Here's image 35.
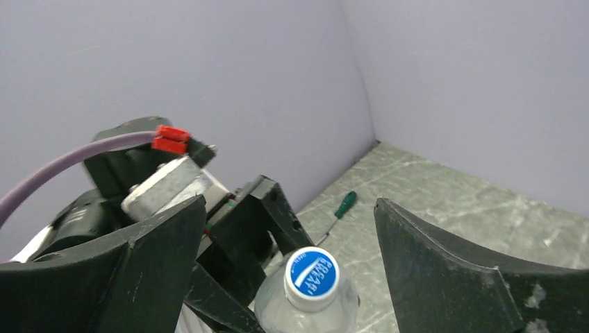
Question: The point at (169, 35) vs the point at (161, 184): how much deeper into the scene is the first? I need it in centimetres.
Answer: How much farther the point at (169, 35) is than the point at (161, 184) from the camera: 42.0 centimeters.

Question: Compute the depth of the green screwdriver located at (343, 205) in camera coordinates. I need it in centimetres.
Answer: Measured from the camera, the green screwdriver located at (343, 205) is 81.0 centimeters away.

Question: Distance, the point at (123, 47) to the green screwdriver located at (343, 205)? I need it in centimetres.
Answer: The vector from the point at (123, 47) to the green screwdriver located at (343, 205) has a length of 60.9 centimeters.

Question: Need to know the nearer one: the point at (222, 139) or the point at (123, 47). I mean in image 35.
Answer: When the point at (222, 139) and the point at (123, 47) are compared by distance to the camera, the closer is the point at (123, 47).

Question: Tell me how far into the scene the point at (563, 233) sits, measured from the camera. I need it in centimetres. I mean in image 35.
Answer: In camera coordinates, the point at (563, 233) has a depth of 57.5 centimeters.

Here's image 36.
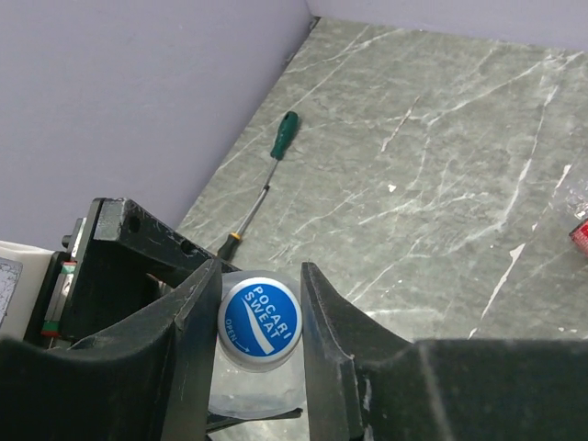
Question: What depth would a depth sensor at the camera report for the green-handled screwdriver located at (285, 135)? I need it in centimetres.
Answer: Relative to the camera, the green-handled screwdriver located at (285, 135) sits at a depth of 67.9 centimeters.

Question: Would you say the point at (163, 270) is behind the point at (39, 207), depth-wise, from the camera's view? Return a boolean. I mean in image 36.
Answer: false

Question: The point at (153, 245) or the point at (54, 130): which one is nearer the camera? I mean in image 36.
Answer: Between the point at (153, 245) and the point at (54, 130), the one more in the foreground is the point at (153, 245).

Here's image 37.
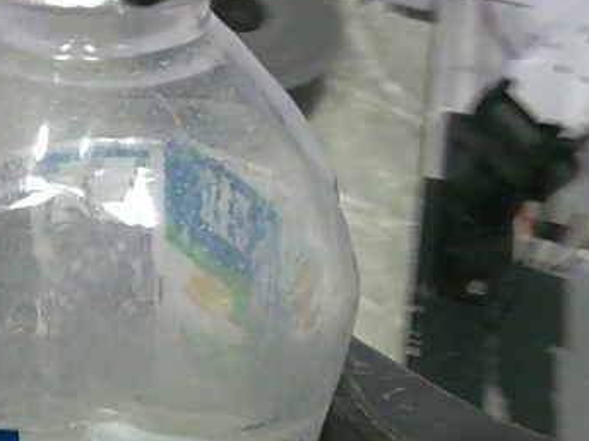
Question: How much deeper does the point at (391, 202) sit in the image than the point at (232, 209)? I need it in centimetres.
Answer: With the point at (232, 209) set to zero depth, the point at (391, 202) sits at 60.0 centimeters.

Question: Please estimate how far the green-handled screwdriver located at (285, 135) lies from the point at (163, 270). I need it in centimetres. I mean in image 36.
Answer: The 3D distance between the green-handled screwdriver located at (285, 135) and the point at (163, 270) comes to 52.1 centimeters.

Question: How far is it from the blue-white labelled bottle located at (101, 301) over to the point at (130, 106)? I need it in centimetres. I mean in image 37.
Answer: The real-world distance between the blue-white labelled bottle located at (101, 301) and the point at (130, 106) is approximately 2.0 centimeters.

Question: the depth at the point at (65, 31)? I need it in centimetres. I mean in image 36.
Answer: The image puts the point at (65, 31) at a depth of 50.6 centimeters.

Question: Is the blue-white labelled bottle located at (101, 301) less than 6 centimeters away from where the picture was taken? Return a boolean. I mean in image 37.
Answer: false

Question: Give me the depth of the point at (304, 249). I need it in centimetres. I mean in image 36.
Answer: The point at (304, 249) sits 59.9 centimeters from the camera.

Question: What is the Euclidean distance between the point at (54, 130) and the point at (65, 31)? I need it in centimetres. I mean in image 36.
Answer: The distance of the point at (54, 130) from the point at (65, 31) is about 13.2 centimeters.

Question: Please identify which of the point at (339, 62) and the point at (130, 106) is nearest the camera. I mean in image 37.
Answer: Between the point at (339, 62) and the point at (130, 106), the one that comes first in depth is the point at (130, 106).

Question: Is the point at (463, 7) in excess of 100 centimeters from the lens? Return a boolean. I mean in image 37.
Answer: false

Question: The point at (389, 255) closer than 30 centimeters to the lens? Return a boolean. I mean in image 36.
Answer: false

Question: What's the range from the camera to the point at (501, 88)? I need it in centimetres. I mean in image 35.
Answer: The point at (501, 88) is at a depth of 57.5 centimeters.

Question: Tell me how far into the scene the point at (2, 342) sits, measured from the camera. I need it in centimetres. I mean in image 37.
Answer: Seen from the camera, the point at (2, 342) lies at a depth of 7.4 centimeters.

